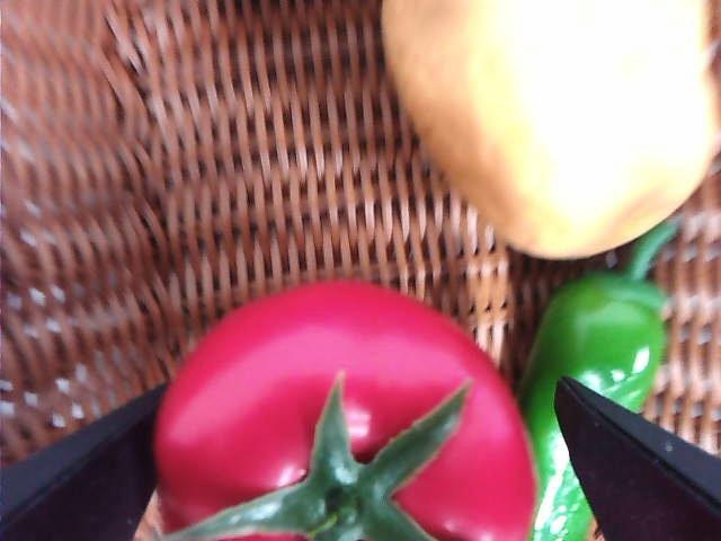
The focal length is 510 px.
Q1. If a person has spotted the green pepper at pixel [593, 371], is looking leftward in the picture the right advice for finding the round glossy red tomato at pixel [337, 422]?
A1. yes

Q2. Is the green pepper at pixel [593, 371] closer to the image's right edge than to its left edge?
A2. yes

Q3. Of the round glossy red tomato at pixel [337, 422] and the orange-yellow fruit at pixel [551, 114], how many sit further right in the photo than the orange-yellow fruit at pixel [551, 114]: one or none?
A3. none

